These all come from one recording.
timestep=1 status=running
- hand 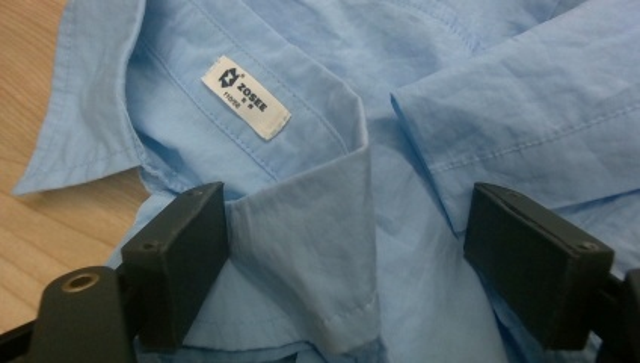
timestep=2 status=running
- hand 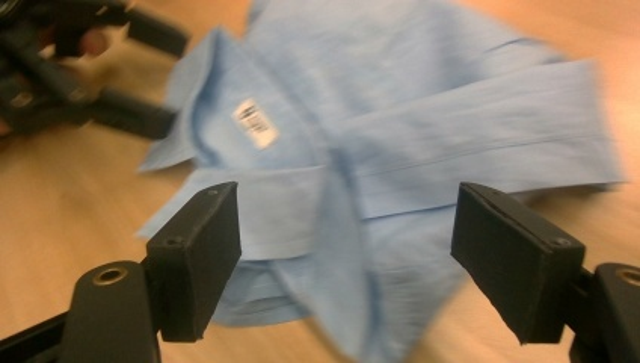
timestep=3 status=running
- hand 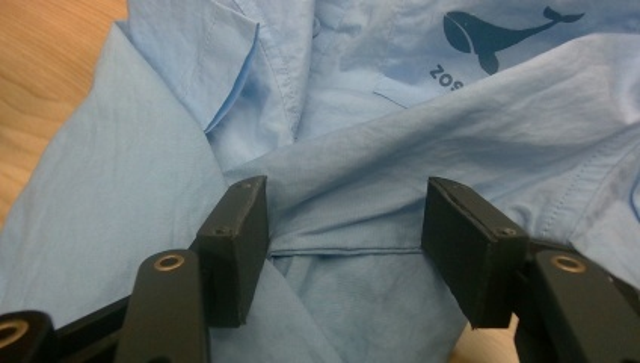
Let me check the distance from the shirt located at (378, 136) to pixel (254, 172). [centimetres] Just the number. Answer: 4
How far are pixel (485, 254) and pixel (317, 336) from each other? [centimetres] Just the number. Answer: 4
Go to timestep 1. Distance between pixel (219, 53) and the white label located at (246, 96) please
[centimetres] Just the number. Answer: 2
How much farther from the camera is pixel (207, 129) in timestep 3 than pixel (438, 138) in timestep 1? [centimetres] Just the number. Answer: 3
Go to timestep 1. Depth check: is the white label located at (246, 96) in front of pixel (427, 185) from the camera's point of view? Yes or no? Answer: no
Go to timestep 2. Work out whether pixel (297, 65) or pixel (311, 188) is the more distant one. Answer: pixel (297, 65)
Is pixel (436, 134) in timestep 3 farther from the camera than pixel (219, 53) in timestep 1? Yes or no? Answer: no
